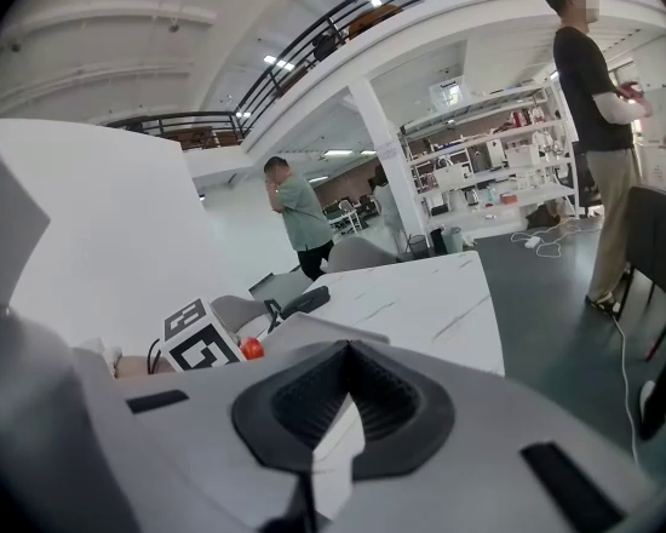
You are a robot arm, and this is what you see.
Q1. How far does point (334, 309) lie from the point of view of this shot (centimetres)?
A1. 60.1 centimetres

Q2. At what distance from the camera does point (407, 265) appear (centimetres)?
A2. 64.1 centimetres

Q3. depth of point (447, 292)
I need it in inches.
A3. 16.6 inches

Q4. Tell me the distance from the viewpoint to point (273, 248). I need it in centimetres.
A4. 471.8 centimetres

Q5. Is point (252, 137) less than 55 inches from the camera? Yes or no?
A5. no

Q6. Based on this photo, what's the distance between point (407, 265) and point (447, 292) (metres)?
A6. 0.231 metres

